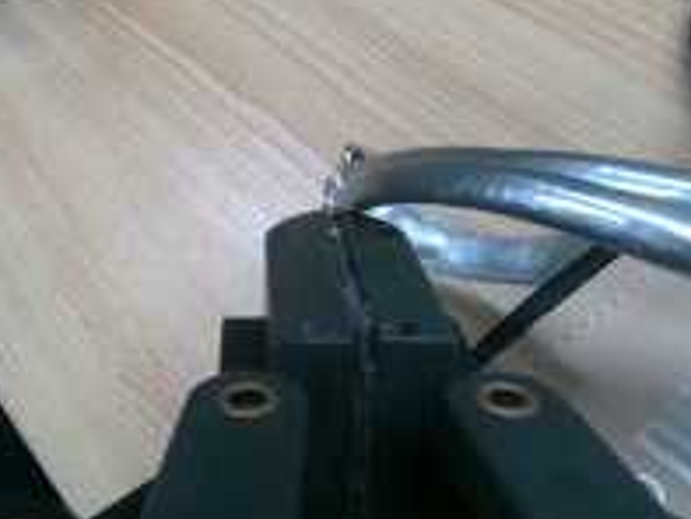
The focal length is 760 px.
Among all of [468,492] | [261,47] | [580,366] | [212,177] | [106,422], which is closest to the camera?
[468,492]

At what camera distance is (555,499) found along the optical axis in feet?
0.21

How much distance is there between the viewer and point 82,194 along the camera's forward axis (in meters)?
0.18

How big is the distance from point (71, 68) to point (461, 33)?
0.346 ft

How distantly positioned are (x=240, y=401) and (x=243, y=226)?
101 mm

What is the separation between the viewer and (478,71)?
0.19 m

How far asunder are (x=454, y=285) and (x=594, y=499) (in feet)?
0.32

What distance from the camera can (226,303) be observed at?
16.3 cm

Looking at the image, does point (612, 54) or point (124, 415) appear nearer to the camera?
point (124, 415)

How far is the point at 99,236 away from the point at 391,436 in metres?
0.11

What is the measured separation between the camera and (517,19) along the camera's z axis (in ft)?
0.65

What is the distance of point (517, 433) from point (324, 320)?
0.96 inches

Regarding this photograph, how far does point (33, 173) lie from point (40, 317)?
0.138ft

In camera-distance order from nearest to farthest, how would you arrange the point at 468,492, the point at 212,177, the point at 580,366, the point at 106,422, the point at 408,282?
the point at 468,492 → the point at 408,282 → the point at 580,366 → the point at 106,422 → the point at 212,177

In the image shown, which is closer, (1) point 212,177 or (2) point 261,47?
(1) point 212,177

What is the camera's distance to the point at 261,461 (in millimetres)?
65

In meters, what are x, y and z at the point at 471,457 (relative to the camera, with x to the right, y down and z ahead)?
(0.011, 0.017, 0.069)

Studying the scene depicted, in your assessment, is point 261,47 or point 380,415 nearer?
point 380,415

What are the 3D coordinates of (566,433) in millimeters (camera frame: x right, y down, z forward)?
(20, 16, 72)

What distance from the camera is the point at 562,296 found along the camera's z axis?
0.428 ft

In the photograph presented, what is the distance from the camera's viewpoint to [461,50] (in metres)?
0.19

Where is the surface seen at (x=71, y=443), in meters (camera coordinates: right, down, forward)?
(-0.055, 0.037, 0.149)

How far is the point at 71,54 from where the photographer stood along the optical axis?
8.10 inches
